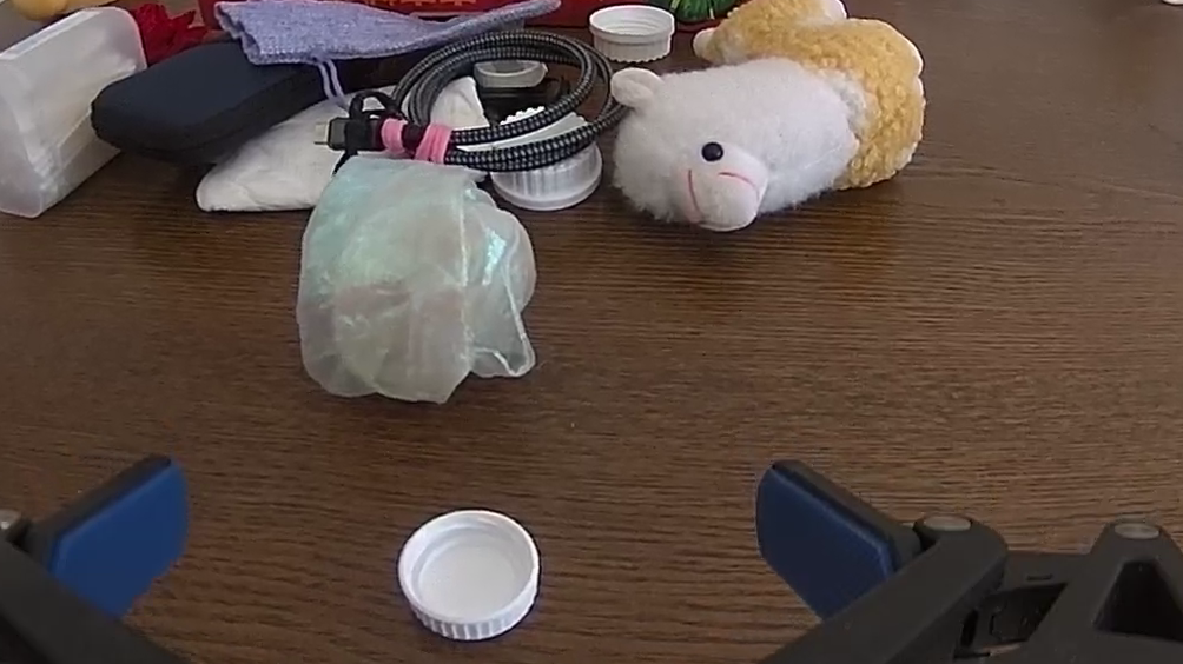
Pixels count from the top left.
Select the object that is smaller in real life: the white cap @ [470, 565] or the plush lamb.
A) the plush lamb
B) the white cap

B

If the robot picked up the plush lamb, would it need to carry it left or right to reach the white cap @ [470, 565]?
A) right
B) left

B

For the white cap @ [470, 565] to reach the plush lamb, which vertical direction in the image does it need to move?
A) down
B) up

B

